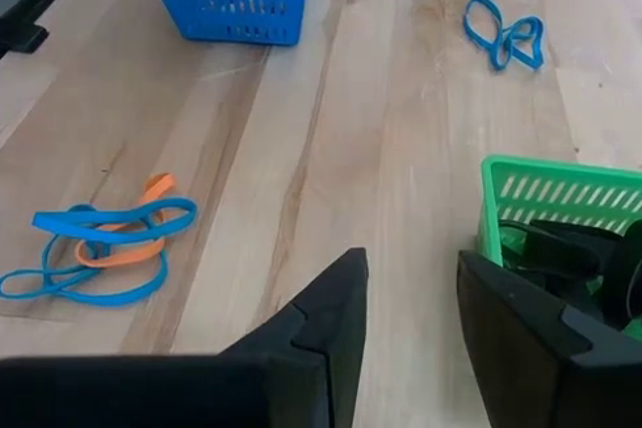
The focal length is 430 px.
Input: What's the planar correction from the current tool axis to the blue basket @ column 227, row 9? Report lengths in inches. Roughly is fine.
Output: 5 in left; 3 in up
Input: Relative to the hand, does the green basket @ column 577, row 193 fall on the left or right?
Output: right
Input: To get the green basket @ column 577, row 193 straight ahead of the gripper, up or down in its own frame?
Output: down
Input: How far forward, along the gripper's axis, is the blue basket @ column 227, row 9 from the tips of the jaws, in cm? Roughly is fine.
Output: 23 cm
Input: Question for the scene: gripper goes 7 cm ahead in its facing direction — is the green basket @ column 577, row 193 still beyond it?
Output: yes
